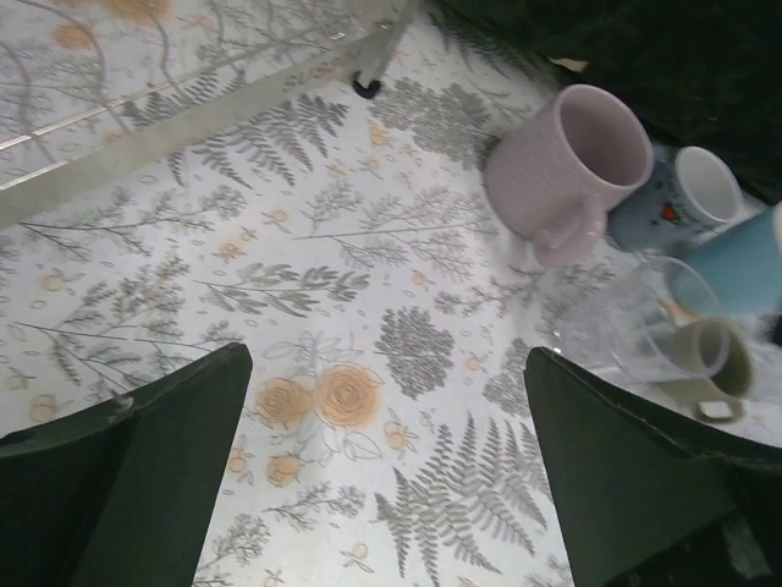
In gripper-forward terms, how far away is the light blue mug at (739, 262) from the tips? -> 19.2 cm
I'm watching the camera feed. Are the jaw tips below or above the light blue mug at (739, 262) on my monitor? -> Below
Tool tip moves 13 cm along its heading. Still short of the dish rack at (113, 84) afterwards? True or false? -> True
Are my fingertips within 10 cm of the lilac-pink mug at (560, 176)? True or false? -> False
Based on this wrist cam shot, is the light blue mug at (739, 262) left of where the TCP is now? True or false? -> False
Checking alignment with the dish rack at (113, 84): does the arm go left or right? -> Left
